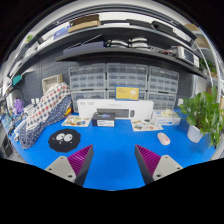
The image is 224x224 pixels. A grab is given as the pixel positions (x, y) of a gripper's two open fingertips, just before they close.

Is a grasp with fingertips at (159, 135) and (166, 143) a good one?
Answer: No

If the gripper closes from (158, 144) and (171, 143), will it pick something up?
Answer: Yes

